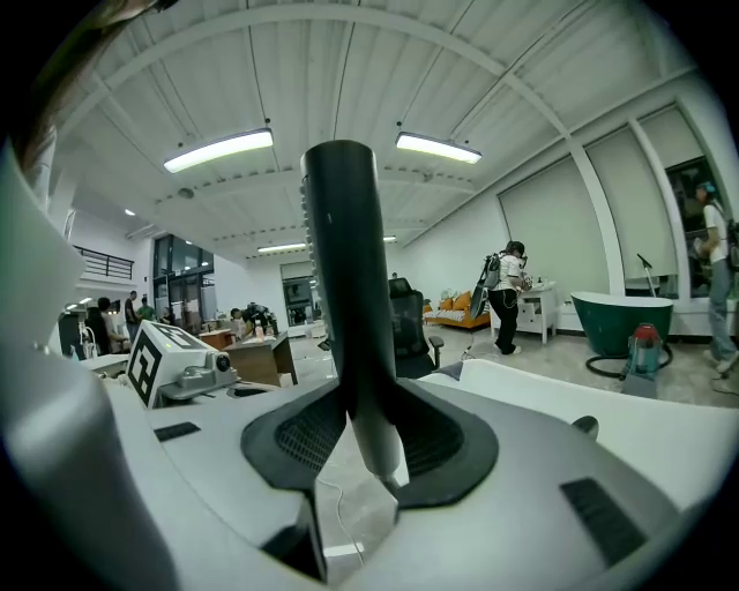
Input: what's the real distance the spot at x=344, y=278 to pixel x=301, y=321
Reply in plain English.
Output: That's roughly 17.7 feet.
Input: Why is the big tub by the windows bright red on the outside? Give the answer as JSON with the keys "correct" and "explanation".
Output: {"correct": false, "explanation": "The tub by the windows isn't red; its outside is dark green."}
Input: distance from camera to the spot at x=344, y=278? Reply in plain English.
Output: 0.2 feet or so.
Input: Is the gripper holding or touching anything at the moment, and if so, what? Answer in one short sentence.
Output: It appears to be holding a dark cylindrical object between its two black pads.
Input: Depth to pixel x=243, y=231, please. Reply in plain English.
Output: Around 11.1 feet.
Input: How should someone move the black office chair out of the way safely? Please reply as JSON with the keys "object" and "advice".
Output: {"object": "black office chair", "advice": "Hold it by the backrest or armrests and push it slowly, watching for cables on the floor."}
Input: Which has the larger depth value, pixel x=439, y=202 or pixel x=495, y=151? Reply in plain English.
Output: Pixel x=439, y=202 is the more distant one.
